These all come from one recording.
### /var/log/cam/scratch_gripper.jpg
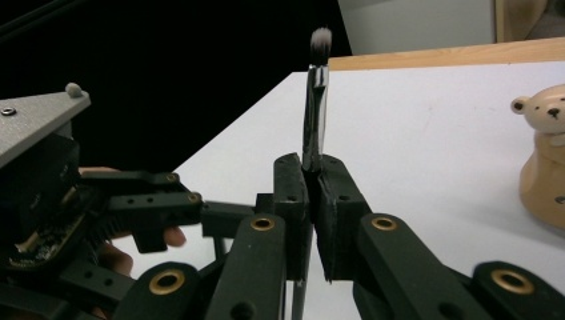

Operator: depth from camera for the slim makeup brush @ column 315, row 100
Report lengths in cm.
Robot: 8.8
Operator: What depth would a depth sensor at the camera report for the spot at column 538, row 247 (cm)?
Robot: 18.9
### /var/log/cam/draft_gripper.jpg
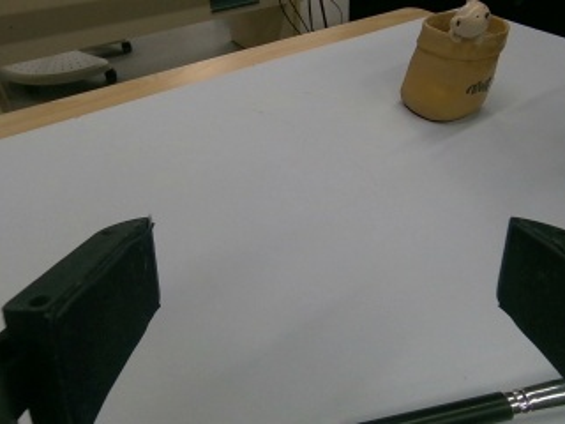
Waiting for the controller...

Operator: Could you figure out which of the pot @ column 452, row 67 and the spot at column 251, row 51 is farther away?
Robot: spot at column 251, row 51
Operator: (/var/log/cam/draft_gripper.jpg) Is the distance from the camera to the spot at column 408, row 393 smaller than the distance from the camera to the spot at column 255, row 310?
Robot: yep
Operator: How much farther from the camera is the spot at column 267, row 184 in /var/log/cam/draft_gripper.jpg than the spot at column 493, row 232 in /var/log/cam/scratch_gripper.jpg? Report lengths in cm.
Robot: 9.0
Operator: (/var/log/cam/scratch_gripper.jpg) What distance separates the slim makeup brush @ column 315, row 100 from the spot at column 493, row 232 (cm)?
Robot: 20.0
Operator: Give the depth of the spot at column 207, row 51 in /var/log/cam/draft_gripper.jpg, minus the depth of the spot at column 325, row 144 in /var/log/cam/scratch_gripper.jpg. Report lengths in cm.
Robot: 159.6
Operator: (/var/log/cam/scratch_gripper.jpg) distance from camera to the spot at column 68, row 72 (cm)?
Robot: 100.5
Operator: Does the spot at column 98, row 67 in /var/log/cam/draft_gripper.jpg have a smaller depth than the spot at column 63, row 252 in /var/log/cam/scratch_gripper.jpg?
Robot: nope
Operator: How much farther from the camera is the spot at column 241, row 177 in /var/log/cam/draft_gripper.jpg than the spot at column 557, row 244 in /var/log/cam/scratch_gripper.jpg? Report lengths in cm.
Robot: 12.0
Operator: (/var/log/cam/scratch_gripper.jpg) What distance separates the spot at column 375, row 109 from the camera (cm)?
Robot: 39.8
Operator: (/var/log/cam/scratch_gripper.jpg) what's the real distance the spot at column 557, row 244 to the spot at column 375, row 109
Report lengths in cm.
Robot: 25.1
